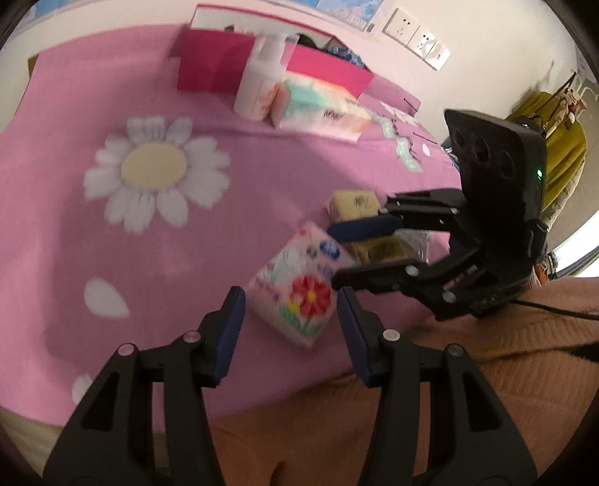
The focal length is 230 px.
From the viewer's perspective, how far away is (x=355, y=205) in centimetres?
20.1

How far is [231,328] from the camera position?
88 millimetres

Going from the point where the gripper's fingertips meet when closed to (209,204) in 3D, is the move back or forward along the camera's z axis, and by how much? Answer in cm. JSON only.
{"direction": "forward", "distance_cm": 4.2}

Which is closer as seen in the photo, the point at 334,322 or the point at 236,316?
the point at 236,316

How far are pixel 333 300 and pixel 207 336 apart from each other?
3.46 inches

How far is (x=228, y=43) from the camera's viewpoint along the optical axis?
19.1 centimetres

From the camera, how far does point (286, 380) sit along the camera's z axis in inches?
5.10

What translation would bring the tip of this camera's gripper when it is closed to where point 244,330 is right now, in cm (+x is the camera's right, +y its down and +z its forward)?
(-3.0, 2.6, 0.7)

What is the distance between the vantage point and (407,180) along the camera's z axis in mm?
322

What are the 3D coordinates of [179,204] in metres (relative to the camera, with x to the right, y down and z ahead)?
(-0.086, -0.025, 0.163)

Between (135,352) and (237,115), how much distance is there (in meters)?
0.26

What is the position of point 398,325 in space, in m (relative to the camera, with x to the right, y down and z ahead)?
(0.098, 0.082, 0.184)

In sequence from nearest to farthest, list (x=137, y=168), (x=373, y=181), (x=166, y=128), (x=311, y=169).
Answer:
1. (x=137, y=168)
2. (x=166, y=128)
3. (x=311, y=169)
4. (x=373, y=181)

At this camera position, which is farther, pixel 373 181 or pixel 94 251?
pixel 373 181

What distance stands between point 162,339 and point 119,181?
0.425 feet

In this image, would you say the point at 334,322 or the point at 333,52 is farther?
the point at 333,52

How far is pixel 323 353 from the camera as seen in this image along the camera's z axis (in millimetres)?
147

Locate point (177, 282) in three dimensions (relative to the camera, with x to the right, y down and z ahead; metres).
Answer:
(-0.075, 0.030, 0.136)

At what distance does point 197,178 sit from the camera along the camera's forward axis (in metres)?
0.18

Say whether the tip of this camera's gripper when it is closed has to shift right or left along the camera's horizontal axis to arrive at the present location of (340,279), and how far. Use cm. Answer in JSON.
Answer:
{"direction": "right", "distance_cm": 2.9}

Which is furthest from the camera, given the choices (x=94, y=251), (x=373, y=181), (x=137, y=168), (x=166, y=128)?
(x=373, y=181)

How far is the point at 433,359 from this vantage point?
6.4 centimetres

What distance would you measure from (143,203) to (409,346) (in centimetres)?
18.7

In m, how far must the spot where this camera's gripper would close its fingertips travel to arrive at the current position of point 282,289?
0.007

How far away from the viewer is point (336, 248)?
16.3cm

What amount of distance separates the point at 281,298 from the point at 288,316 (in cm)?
1.1

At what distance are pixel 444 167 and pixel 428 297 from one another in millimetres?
506
